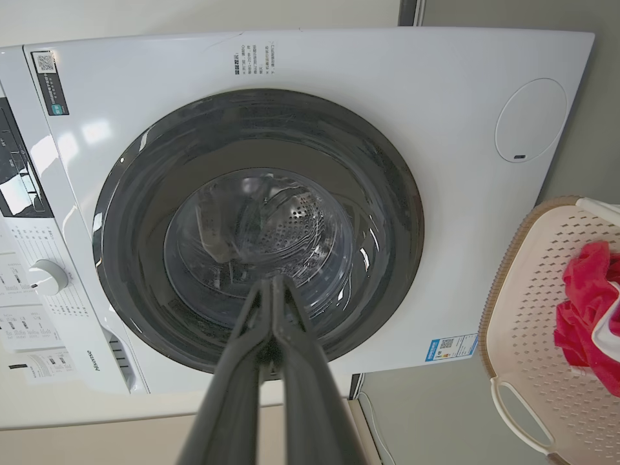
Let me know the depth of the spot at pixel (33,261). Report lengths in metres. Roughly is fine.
0.44 meters.
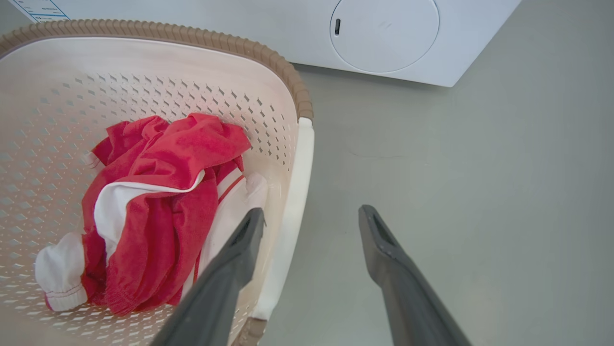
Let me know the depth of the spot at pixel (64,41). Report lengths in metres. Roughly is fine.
0.18 meters.
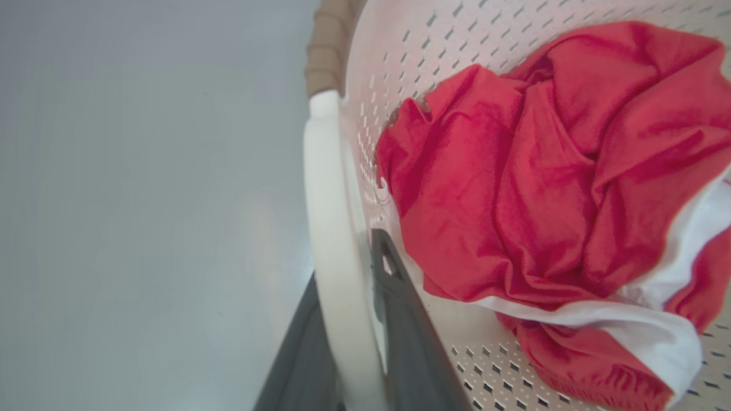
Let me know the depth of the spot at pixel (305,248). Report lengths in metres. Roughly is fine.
0.22 meters.
